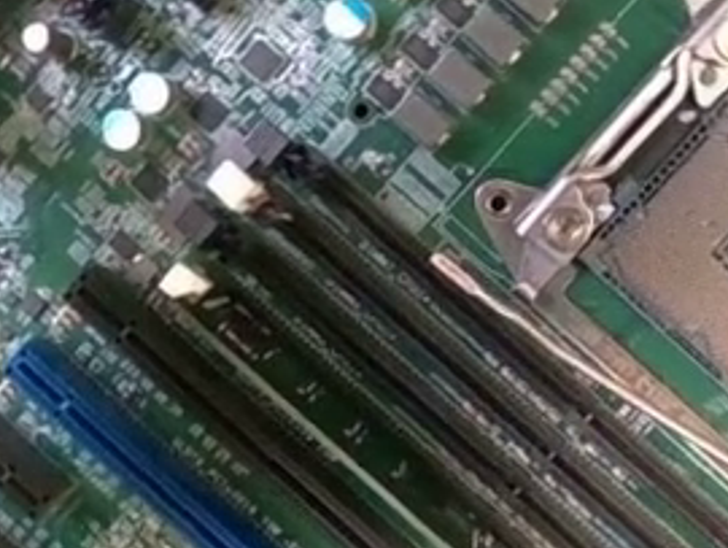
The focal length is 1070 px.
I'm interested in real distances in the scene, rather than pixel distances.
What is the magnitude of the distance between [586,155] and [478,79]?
25mm

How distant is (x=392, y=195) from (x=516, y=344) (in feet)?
0.124

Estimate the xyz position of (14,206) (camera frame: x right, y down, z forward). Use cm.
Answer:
(-7.3, -1.4, 22.2)

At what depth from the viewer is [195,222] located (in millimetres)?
197

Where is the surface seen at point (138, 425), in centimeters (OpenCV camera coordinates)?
(-4.7, 3.2, 22.1)

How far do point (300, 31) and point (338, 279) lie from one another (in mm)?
49

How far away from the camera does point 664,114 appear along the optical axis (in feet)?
0.648

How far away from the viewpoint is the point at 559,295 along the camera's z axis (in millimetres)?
207

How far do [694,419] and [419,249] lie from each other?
0.063m

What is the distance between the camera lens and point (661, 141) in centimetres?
20.2

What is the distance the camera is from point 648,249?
203mm

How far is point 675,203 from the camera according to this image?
20.1cm

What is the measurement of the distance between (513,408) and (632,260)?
3.6cm

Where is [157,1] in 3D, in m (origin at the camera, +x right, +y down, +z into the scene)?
(-0.041, -0.054, 0.213)

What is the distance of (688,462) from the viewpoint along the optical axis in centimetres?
20.7

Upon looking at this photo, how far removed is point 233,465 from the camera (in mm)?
220

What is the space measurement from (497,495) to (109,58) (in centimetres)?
11.8

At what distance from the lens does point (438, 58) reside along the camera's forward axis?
0.206 meters
